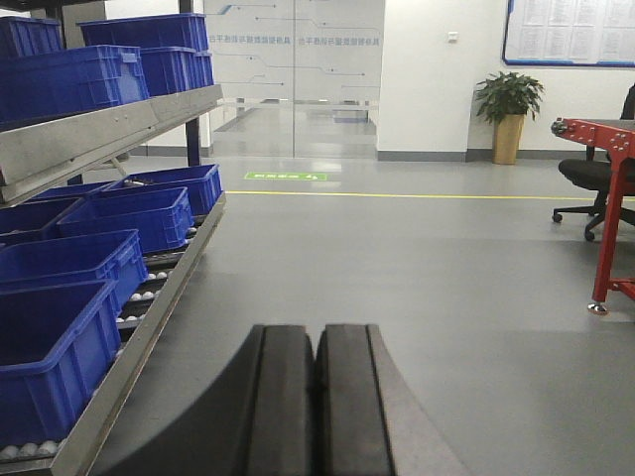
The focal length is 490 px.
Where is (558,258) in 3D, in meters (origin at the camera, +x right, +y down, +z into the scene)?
(1.371, 0.220, 2.673)

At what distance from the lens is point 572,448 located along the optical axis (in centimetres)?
134.6

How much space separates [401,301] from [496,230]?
4.181ft

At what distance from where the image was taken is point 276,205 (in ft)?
11.777

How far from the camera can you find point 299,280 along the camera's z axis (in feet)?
7.725

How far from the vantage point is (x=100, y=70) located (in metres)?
1.185

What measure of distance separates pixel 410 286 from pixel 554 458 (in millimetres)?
1064

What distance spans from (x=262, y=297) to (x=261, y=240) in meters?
0.736

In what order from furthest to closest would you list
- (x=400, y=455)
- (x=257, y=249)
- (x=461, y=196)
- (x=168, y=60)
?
(x=461, y=196), (x=257, y=249), (x=168, y=60), (x=400, y=455)

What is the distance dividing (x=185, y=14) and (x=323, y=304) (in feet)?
4.386

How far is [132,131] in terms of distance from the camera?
1188mm

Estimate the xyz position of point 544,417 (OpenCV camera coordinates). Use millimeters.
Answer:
(709, 600, 1463)

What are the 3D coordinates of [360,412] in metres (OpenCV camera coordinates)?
(0.009, 0.034, 0.086)

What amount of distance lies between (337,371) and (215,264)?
2492 mm

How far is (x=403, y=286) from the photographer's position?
7.569 ft

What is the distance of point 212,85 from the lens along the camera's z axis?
7.248 ft

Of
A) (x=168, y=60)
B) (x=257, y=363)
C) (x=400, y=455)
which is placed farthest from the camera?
(x=168, y=60)

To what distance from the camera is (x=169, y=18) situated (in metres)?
1.959

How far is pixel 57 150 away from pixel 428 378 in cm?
134.0

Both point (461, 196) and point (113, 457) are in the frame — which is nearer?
point (113, 457)

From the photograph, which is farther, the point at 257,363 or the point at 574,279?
the point at 574,279

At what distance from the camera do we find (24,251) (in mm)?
1502

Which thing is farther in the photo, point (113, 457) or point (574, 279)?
point (574, 279)
